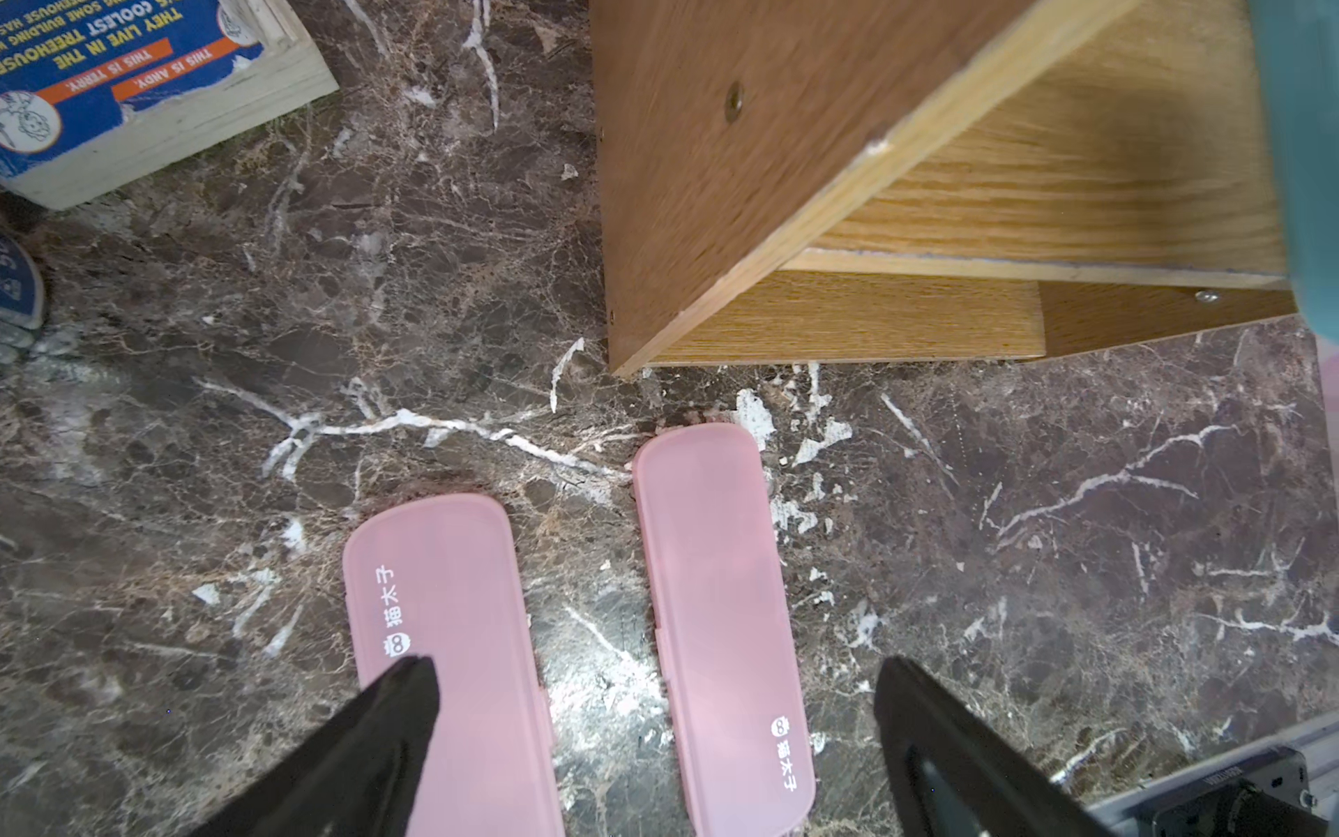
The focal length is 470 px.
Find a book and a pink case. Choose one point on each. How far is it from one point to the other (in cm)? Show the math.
Book: at (132, 82), depth ≈ 19.3 cm
Pink case: at (699, 483), depth ≈ 26.1 cm
Difference across the image ≈ 29.2 cm
Depth difference = 26.1 - 19.3 = 6.8 cm
Straight-line distance = √(difference across the image² + depth difference²) = √(29.2² + 6.8²) = 30.0 cm
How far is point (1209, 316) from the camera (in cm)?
25.2
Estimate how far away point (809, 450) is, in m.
0.299
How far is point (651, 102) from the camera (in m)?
0.179
